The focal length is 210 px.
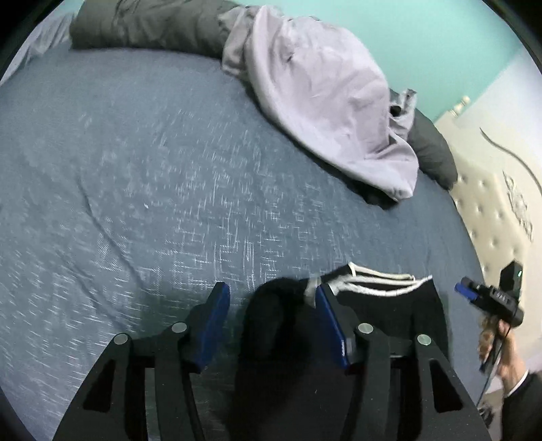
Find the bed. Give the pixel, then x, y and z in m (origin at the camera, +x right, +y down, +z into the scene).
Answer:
(152,176), at (-0.127, -0.059, 0.189)

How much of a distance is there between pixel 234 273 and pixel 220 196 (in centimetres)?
8.5

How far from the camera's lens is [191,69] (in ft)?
1.067

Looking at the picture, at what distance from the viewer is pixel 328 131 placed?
1.264ft

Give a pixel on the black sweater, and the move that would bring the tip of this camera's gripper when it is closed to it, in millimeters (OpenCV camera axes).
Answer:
[390,305], offset (167, 69, 123)

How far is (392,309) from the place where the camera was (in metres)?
0.253

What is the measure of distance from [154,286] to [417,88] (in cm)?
137.2

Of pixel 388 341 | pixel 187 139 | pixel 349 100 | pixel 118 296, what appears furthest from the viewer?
pixel 349 100

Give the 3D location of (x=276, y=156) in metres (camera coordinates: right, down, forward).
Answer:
(0.005, -0.113, 0.298)

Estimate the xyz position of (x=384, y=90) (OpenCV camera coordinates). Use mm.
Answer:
(265, -337, 361)

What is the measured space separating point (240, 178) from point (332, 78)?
324 mm

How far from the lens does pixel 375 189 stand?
37.3 centimetres

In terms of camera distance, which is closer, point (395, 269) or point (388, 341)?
point (388, 341)

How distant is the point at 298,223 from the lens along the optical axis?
256mm

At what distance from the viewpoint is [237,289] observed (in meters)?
0.181

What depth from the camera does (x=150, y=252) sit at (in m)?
0.157

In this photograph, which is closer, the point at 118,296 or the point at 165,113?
the point at 118,296

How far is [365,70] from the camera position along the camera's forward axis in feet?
1.121

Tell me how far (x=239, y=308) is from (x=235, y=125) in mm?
261
